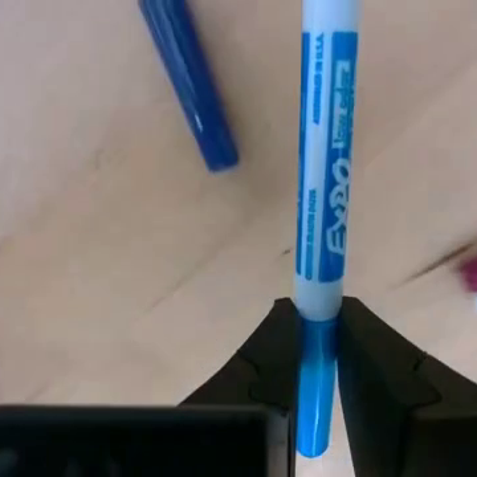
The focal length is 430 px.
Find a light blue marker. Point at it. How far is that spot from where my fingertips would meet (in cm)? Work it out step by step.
Where the fingertips would meet: pixel (301, 317), depth ≈ 11.0 cm
Light blue marker: pixel (327, 172), depth ≈ 8.5 cm
Ahead = object depth − fingertip depth = 8.5 − 11.0 = -2.5 cm
Right of the fingertips ≈ 0.3 cm
Down from the fingertips ≈ -3.3 cm
Distance = √(ahead² + right² + down²) = √((-2.5)² + 0.3² + (-3.3)²) = 4.2 cm
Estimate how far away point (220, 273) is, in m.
0.14
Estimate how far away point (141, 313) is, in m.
0.15
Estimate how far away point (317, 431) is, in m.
0.09
